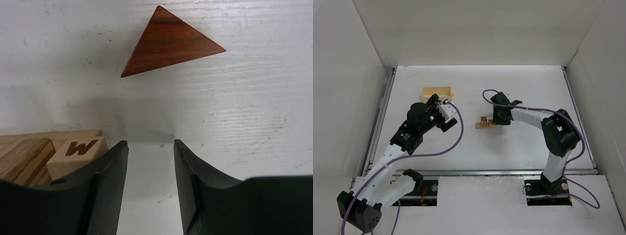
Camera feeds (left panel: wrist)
Input: What distance is the plank at (22,158) from the robot's fingertips?
Output: My estimate: 3.3 inches.
